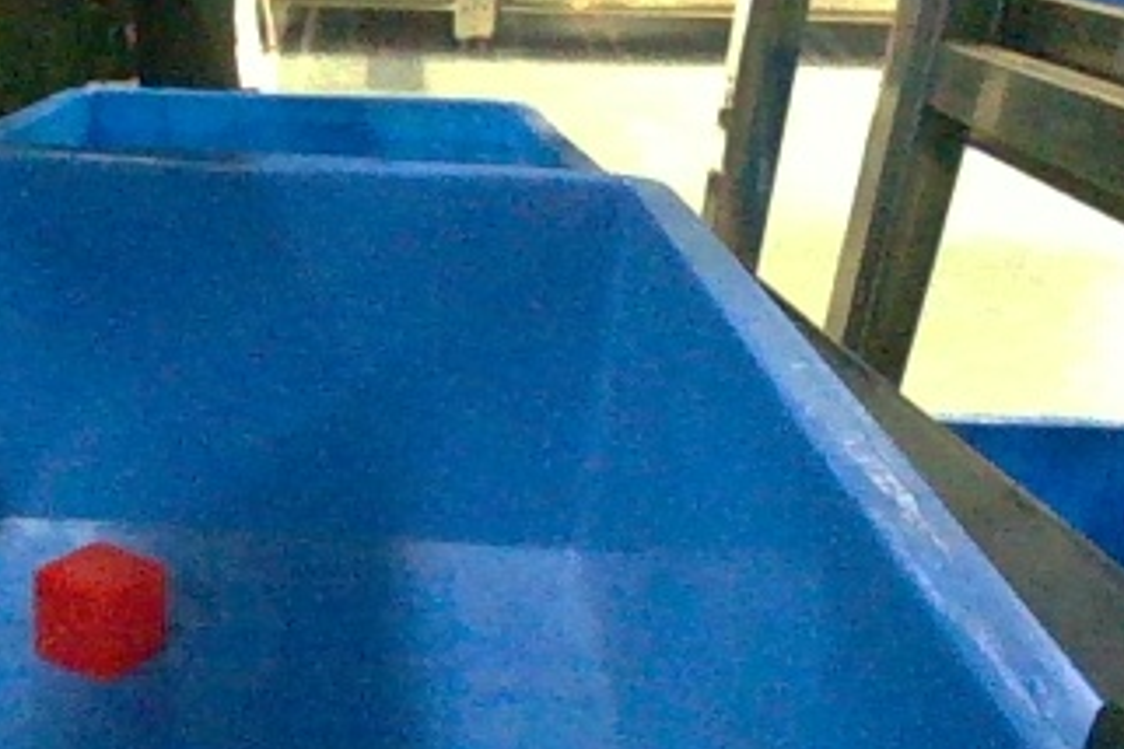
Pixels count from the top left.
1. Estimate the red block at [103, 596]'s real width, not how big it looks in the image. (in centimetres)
4.7 cm
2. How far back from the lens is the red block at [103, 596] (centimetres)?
50.3 cm
